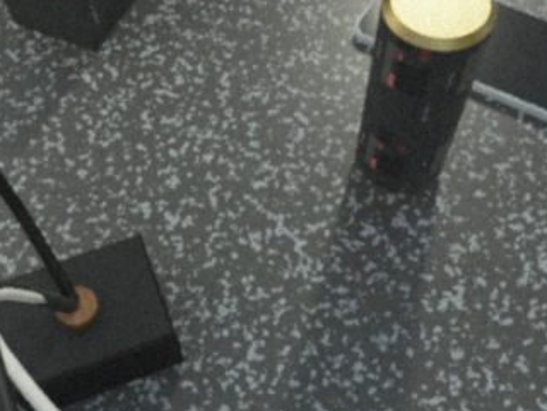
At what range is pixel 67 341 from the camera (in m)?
0.362

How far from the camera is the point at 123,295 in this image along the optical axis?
0.374m

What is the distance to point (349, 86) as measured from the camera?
49.5 centimetres

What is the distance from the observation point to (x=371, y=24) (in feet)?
1.676

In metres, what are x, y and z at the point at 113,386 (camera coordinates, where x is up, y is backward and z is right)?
(-0.094, -0.389, -0.084)

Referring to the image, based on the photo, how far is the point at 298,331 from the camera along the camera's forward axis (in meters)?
0.411

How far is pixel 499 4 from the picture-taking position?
0.520m

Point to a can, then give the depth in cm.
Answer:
[421,74], 35.6 cm

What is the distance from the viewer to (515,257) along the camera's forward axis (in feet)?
1.423

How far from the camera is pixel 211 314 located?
1.364 ft
